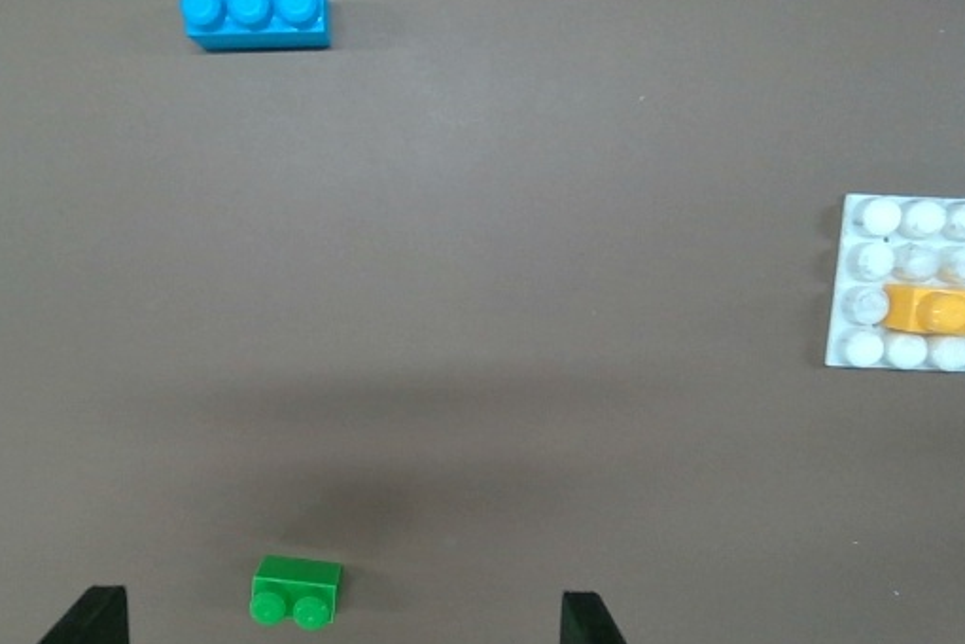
[request] remaining TCP advance to the green two-stud brick?
A) 106 mm B) 57 mm C) 362 mm D) 196 mm
[reply] C)
[request] what's the side-to-side gap from the fingers to the green two-stud brick
A) right: 61 mm B) left: 61 mm
[reply] B)
